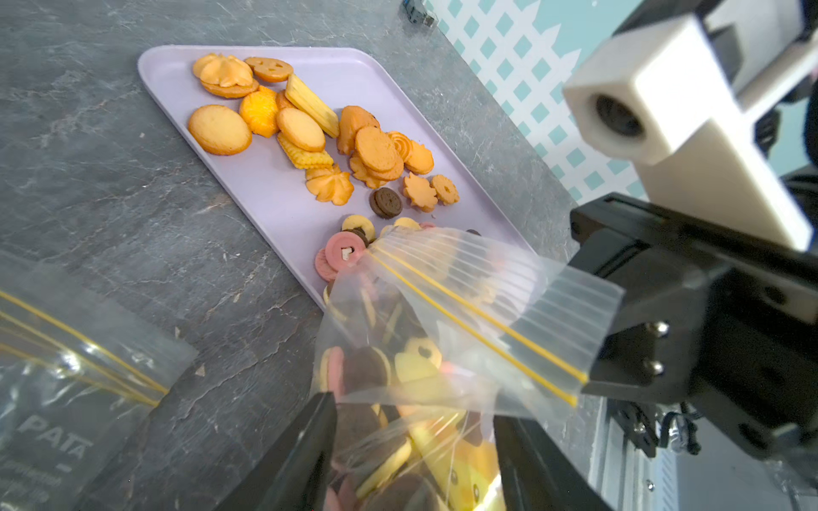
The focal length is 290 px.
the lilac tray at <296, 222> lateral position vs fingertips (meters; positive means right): -0.09
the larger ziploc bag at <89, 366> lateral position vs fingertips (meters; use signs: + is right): -0.15
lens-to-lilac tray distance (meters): 0.23
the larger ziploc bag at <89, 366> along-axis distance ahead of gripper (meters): 0.03
